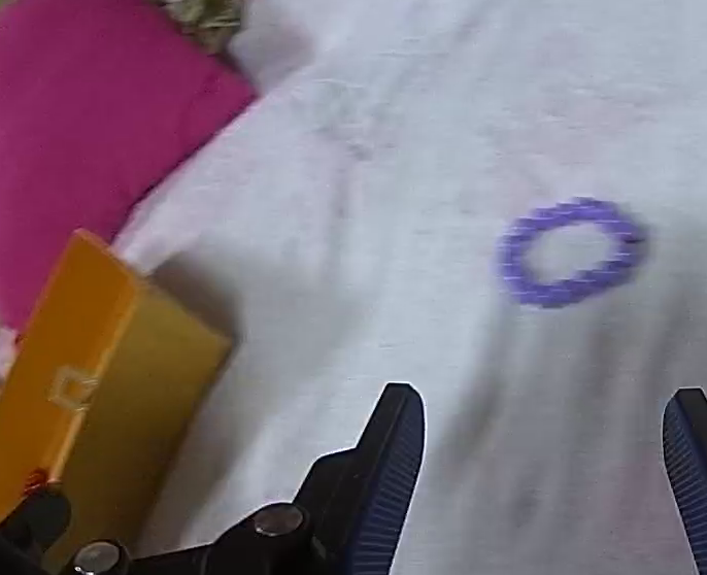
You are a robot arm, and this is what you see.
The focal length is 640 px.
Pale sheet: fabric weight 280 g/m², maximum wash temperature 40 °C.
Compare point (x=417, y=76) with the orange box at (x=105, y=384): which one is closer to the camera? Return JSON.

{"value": "orange box at (x=105, y=384)"}

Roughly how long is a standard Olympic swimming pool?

An Olympic swimming pool is 50 metres long.

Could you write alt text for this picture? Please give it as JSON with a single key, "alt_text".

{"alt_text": "A purple beaded ring lies on a pale cloth in front of a gripper, with an orange and yellow box and a bright pink cushion to the left."}

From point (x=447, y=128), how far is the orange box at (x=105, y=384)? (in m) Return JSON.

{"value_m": 0.240}

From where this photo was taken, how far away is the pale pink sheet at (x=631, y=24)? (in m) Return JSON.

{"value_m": 0.315}

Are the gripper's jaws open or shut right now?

The gripper is open, with a wide gap between its jaws.

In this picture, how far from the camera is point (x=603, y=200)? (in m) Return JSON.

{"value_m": 0.247}

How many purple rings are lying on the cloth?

Just one.

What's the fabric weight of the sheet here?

The sheet's fabric weight is 280 g/m².

